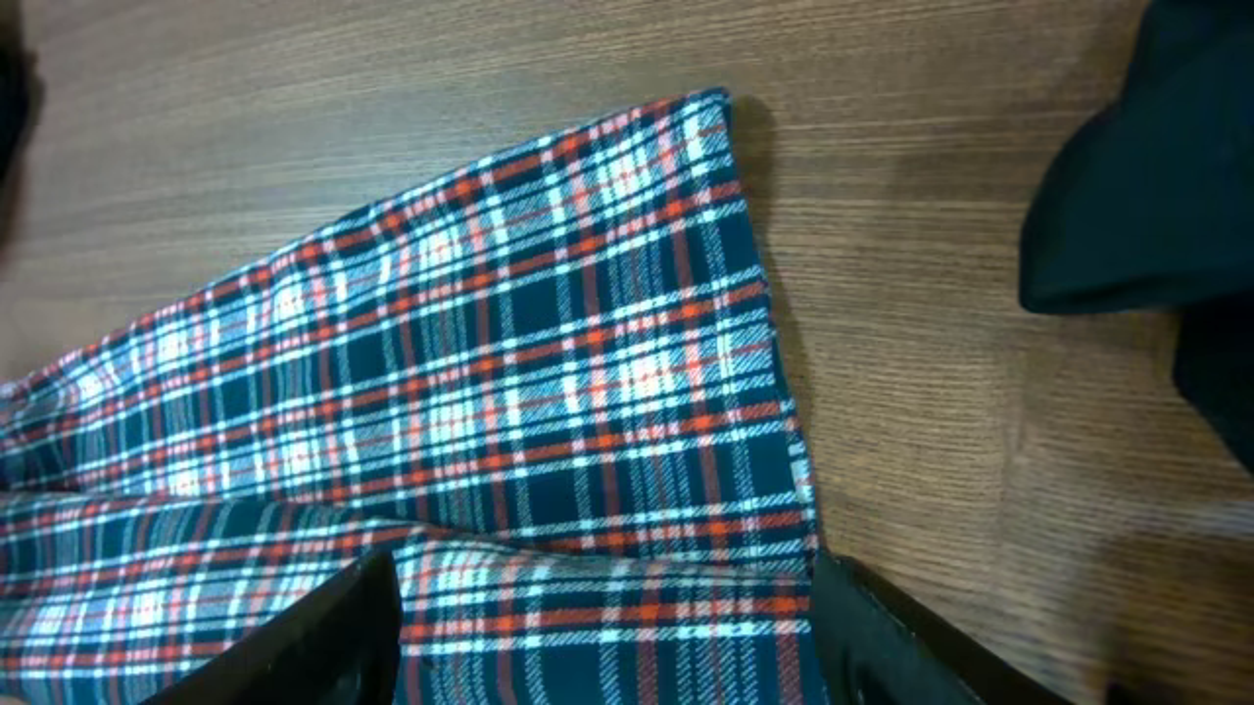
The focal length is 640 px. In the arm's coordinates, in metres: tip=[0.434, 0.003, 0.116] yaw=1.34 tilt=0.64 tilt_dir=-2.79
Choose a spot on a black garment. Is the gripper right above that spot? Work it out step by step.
Black garment: pixel (1139, 228)
Going straight down, the gripper lands at: (761, 491)
Gap right in the picture ≈ 0.083 m
Gap up in the picture ≈ 0.062 m
Picture right, in the arm's axes = (cos(yaw), sin(yaw)) = (cos(1.34), sin(1.34)) = (0.229, 0.973)
Picture up, in the arm's axes = (-sin(yaw), cos(yaw)) = (-0.973, 0.229)
Move = gap right × picture right + gap up × picture up = 0.083 × (0.229, 0.973) + 0.062 × (-0.973, 0.229) = (-0.041, 0.095) m
Target = tip + move = (0.434, 0.003) + (-0.041, 0.095) = (0.393, 0.098) m
Distance to move = √((-0.041)² + 0.095²) = 0.103 m
Lined up (within 0.02 m)? 0.103 ≥ 0.02, so no
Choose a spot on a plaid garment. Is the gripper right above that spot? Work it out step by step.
Plaid garment: pixel (481, 369)
Going straight down, the gripper lands at: (761, 491)
Gap right in the picture ≈ -0.113 m
Gap up in the picture ≈ 0.041 m
Picture right, in the arm's axes = (cos(yaw), sin(yaw)) = (cos(1.34), sin(1.34)) = (0.229, 0.973)
Picture up, in the arm's axes = (-sin(yaw), cos(yaw)) = (-0.973, 0.229)
Move = gap right × picture right + gap up × picture up = -0.113 × (0.229, 0.973) + 0.041 × (-0.973, 0.229) = (-0.066, -0.101) m
Target = tip + move = (0.434, 0.003) + (-0.066, -0.101) = (0.368, -0.098) m
Distance to move = √((-0.066)² + (-0.101)²) = 0.121 m
Lined up (within 0.02 m)? 0.121 ≥ 0.02, so no
